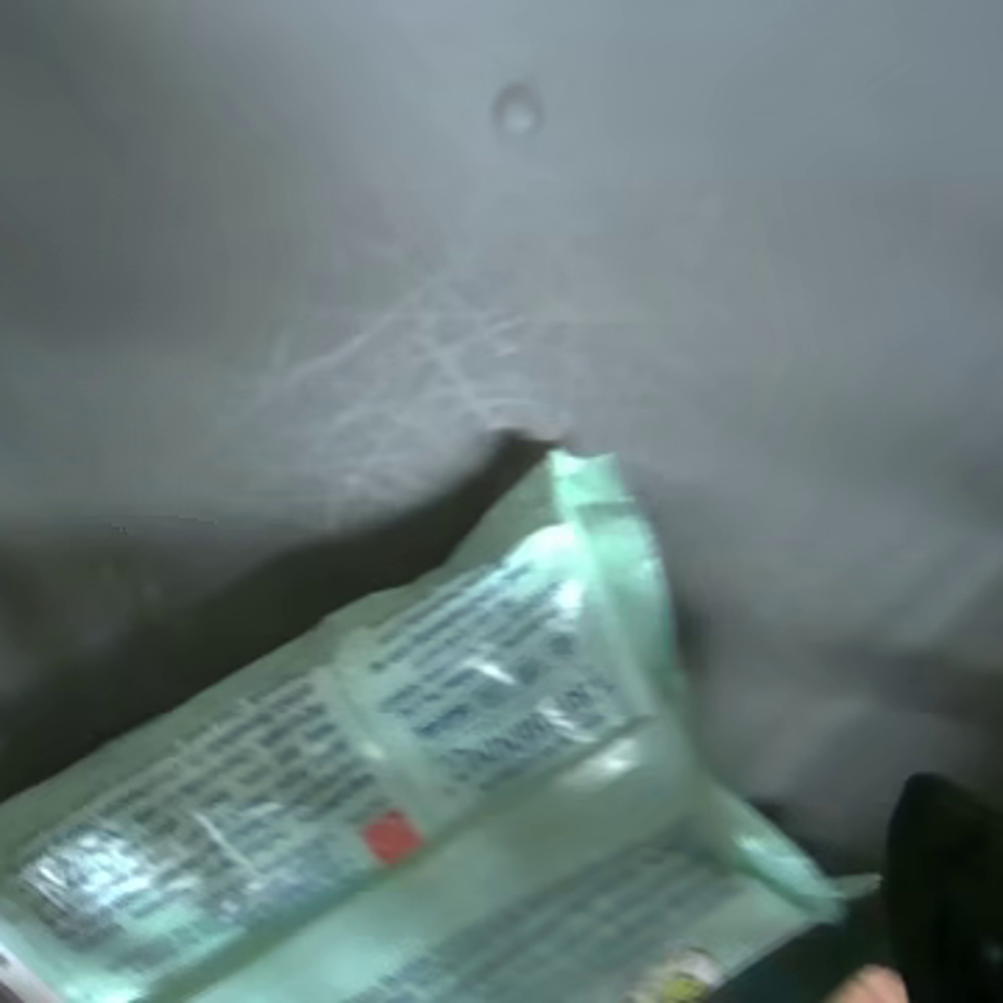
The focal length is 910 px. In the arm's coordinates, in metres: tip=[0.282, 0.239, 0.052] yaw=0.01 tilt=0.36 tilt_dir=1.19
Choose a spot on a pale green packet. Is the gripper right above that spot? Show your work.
Pale green packet: pixel (516, 859)
Spot straight below the gripper: (370, 759)
Gap right in the image ≈ 0.019 m
Gap up in the image ≈ -0.013 m
Image right, in the arm's axes = (cos(yaw), sin(yaw)) = (cos(0.01), sin(0.01)) = (1.000, 0.010)
Image up, in the arm's axes = (-sin(yaw), cos(yaw)) = (-0.010, 1.000)
Move = gap right * image right + gap up * image up = 0.019 * (1.000, 0.010) + (-0.013) * (-0.010, 1.000) = (0.019, -0.013) m
Target = tip + move = (0.282, 0.239) + (0.019, -0.013) = (0.301, 0.226) m
Length of the move = sqrt(0.019^2 + (-0.013)^2) = 0.023 m
Lined up (within 0.02 m)? 0.023 >= 0.02, so no
